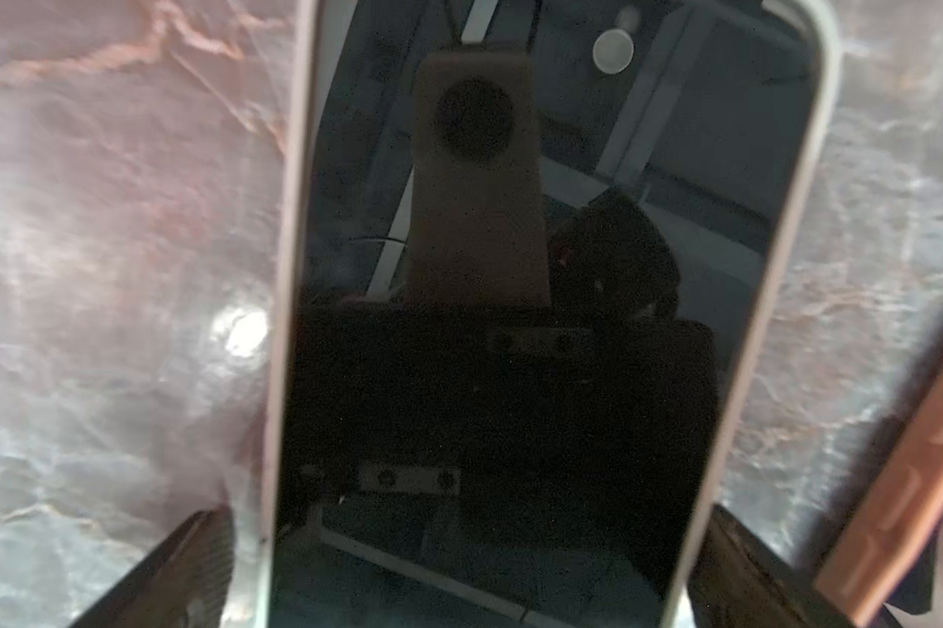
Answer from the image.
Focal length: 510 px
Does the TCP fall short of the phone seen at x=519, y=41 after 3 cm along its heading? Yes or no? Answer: no
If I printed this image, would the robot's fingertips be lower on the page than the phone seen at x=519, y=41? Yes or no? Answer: yes
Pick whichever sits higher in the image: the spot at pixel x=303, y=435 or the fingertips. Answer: the spot at pixel x=303, y=435
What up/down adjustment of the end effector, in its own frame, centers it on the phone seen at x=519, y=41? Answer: up by 8.0 cm
